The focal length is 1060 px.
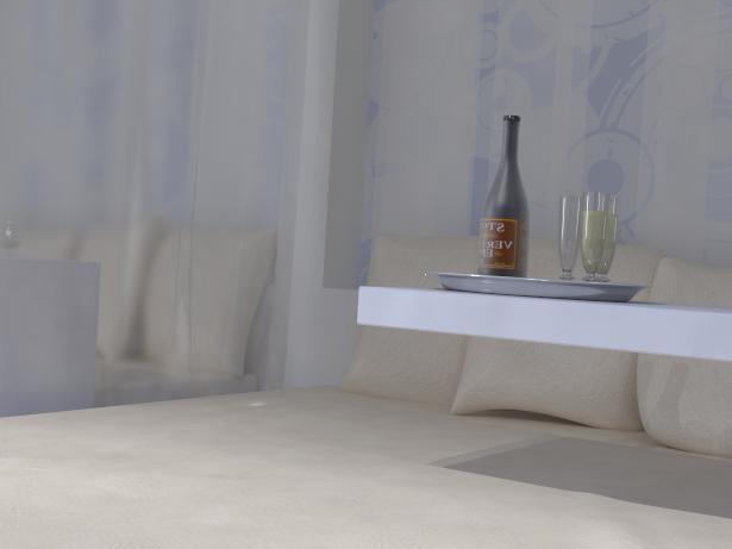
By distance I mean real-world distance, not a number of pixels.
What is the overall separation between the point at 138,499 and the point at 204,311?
4.83 feet

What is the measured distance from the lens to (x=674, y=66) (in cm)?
296

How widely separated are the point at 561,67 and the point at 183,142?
1.13m

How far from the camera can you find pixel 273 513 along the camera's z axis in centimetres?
159

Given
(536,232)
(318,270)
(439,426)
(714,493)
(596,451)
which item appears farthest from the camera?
(318,270)

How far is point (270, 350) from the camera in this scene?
3341 millimetres

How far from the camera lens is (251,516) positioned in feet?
5.14

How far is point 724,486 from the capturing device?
2.03 meters

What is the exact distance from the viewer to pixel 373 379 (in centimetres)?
306

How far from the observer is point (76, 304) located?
270 cm

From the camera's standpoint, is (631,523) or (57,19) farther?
(57,19)

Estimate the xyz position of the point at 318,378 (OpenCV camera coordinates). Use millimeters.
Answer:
(-153, 334, 3392)

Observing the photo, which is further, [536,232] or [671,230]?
[536,232]

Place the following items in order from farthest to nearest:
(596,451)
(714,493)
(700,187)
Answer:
(700,187) → (596,451) → (714,493)

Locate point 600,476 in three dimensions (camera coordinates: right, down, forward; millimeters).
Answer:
(458, 395, 2056)

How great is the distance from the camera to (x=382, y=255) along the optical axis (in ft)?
10.4

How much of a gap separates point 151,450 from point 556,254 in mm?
1291

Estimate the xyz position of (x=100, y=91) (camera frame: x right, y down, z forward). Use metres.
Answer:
(-0.68, -0.47, 2.72)

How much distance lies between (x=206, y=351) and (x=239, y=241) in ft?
1.15

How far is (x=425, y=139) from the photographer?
134 inches

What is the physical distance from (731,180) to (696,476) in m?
1.04

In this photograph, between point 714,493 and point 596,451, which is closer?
point 714,493

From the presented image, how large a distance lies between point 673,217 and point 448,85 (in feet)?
2.81
